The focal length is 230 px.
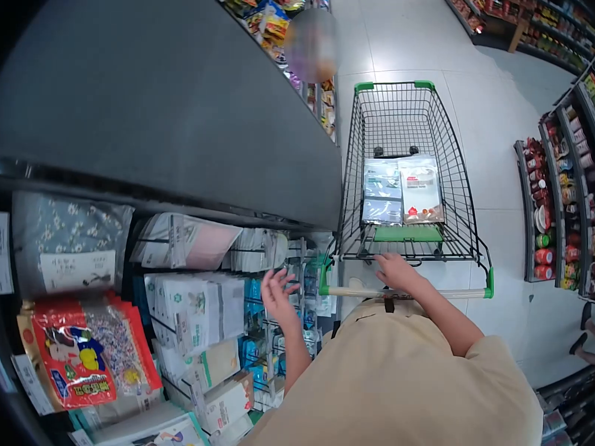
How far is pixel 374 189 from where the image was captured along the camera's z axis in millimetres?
1054

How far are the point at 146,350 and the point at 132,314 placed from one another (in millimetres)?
71

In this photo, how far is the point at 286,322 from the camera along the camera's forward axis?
47.4cm

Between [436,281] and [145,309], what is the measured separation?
1.697m

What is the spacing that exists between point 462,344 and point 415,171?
86.8 centimetres

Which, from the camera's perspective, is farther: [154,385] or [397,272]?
[397,272]

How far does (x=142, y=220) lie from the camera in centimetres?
55.5

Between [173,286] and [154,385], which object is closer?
[154,385]

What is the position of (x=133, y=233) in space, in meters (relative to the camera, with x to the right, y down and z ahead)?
(-0.504, 0.029, 0.566)

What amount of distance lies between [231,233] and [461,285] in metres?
1.516

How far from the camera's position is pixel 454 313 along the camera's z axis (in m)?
0.369

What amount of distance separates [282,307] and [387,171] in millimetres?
860

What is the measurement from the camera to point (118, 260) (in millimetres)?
345

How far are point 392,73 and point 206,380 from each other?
7.844ft

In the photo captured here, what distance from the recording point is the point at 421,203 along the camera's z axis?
3.174 ft

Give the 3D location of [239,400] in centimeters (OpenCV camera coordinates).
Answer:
(-22.3, 63.5, 62.2)

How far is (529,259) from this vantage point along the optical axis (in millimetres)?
930

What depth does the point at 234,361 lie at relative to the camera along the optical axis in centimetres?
67.7

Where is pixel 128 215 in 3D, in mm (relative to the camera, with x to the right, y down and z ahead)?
(-314, -15, 337)

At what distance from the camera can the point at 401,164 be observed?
3.338ft
